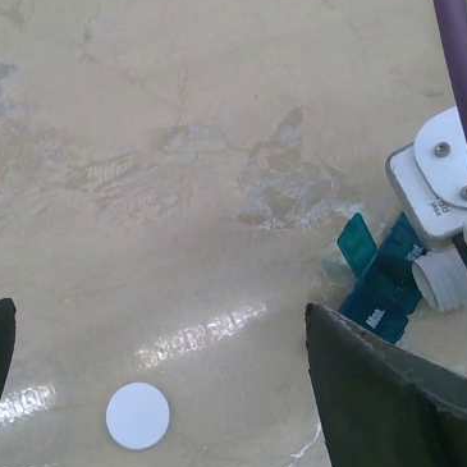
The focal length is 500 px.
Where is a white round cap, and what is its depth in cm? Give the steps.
Pixel: (140, 407)
Endpoints: (138, 383), (138, 449)
Apparent size = 449 − 383 = 66 px
Physical size ≈ 3.9 cm
Depth = focal length × physical size ÷ apparent size = 500 × 3.9 ÷ 66 = 29.5 cm
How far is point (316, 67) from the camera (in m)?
0.430
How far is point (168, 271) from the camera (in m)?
0.349
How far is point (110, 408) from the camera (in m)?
0.308
